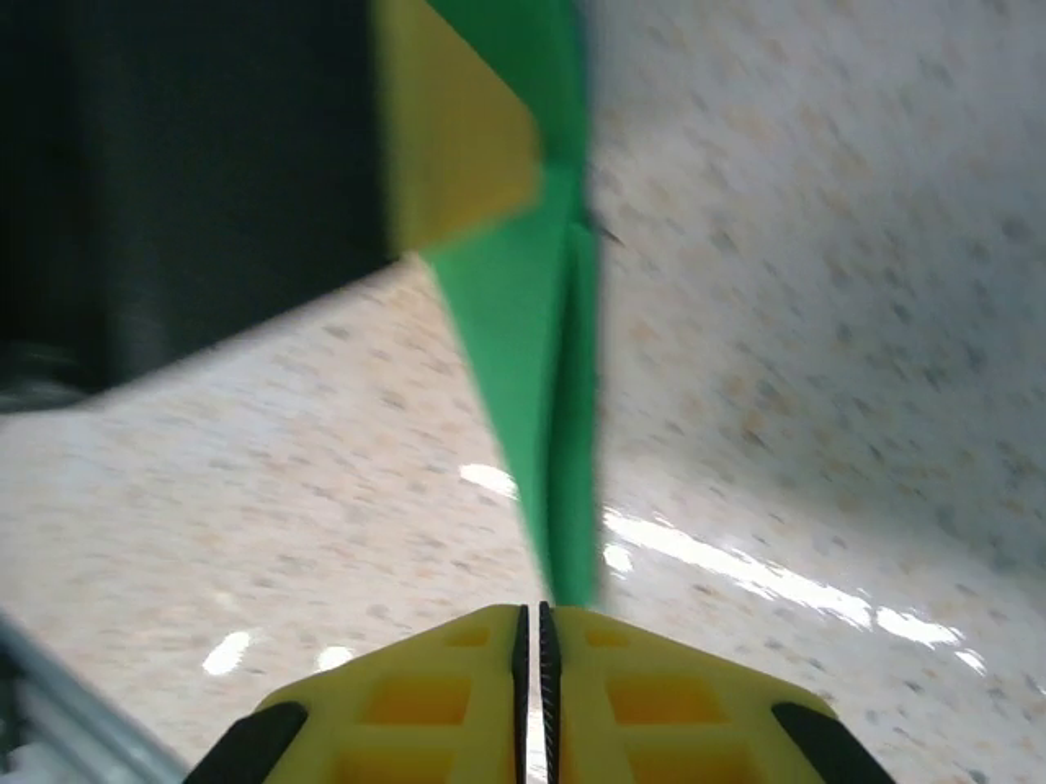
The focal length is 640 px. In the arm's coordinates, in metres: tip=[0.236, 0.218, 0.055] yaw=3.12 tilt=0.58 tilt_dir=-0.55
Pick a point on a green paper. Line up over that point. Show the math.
Green paper: pixel (517, 281)
Where the gripper would land: (644, 530)
Error right in the picture ≈ -0.027 m
Error up in the picture ≈ 0.051 m
Picture right, in the arm's axes = (cos(yaw), sin(yaw)) = (cos(3.12), sin(3.12)) = (-1.000, 0.022)
Picture up, in the arm's axes = (-sin(yaw), cos(yaw)) = (-0.022, -1.000)
Move = error right · picture right + error up · picture up = -0.027 · (-1.000, 0.022) + 0.051 · (-0.022, -1.000) = (0.026, -0.052) m
New position = tip + move = (0.236, 0.218) + (0.026, -0.052) = (0.262, 0.166) m
Distance to move = √(0.026² + (-0.052)²) = 0.058 m
Lined up before the move (within 0.02 m)? 0.058 ≥ 0.02, so no
